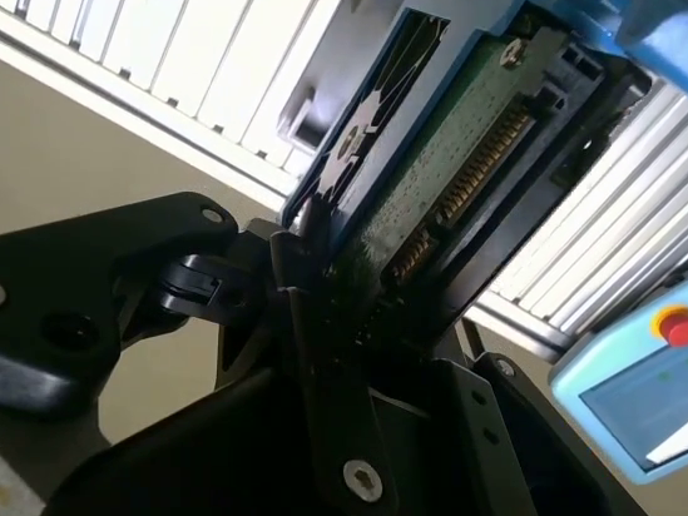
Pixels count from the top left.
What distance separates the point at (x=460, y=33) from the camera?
Along the camera's viewing axis, the point at (x=460, y=33) is 4.8 inches out.

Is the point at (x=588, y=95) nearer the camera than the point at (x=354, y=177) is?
Yes

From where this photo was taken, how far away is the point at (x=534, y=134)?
The camera sees the point at (x=534, y=134) at a depth of 3.8 inches.

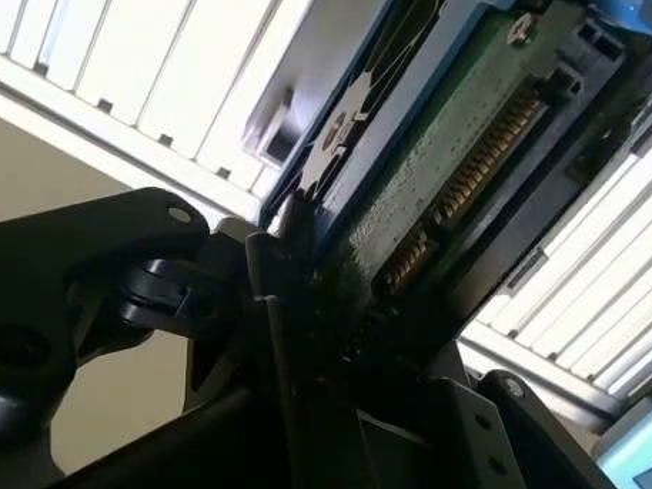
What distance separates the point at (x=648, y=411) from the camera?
Along the camera's viewing axis, the point at (x=648, y=411) is 16.1 inches out.

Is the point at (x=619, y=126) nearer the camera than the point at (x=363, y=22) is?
Yes

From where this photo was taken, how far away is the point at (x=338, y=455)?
The camera sees the point at (x=338, y=455) at a depth of 3.0 inches.

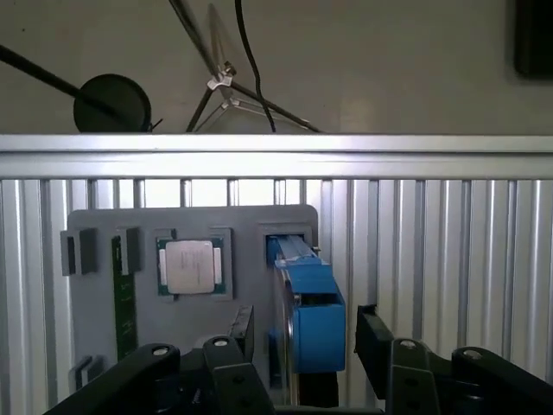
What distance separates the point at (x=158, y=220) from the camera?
Along the camera's viewing axis, the point at (x=158, y=220) is 11.0 inches out.

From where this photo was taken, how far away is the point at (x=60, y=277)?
The camera sees the point at (x=60, y=277) at a depth of 11.2 inches.

